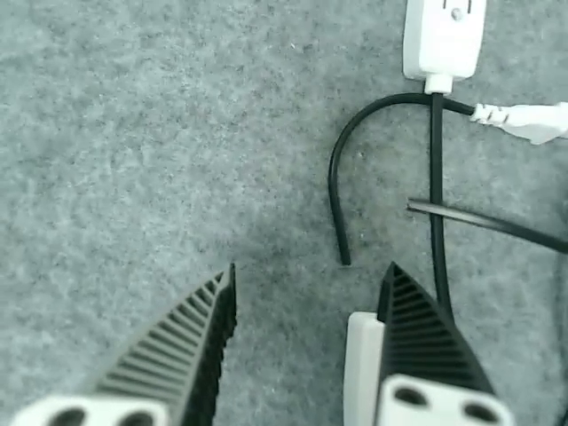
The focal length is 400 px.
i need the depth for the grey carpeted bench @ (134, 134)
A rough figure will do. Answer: About 17 centimetres.
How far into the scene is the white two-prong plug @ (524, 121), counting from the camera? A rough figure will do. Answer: About 18 centimetres.
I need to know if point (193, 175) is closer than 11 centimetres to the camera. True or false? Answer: False.
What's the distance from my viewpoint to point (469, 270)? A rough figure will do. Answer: About 18 centimetres.
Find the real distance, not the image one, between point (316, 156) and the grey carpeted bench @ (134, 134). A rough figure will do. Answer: About 8 centimetres.
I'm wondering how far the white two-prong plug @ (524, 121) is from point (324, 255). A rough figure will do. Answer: About 11 centimetres.
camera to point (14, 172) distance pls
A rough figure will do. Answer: About 16 centimetres.
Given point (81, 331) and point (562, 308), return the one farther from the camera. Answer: Point (562, 308).
